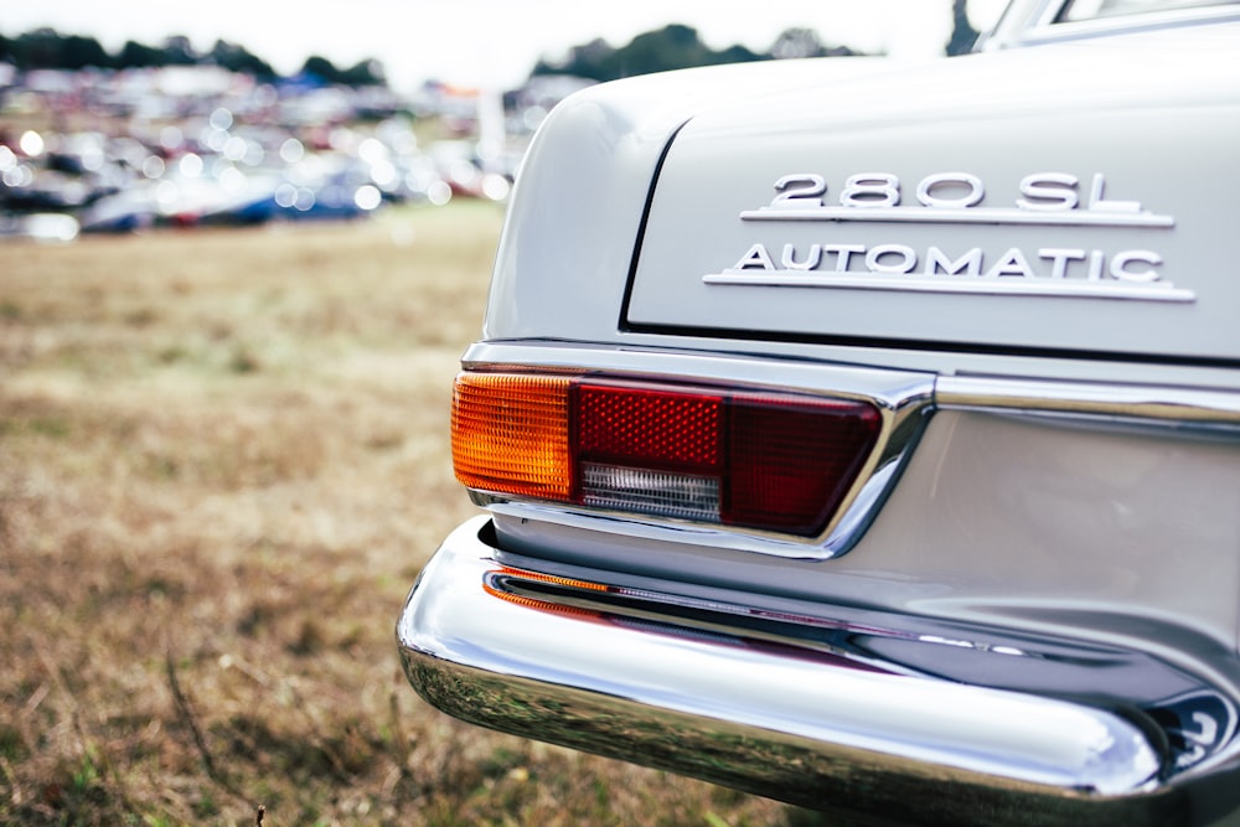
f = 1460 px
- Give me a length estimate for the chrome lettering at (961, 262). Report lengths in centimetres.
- around 20.0 centimetres
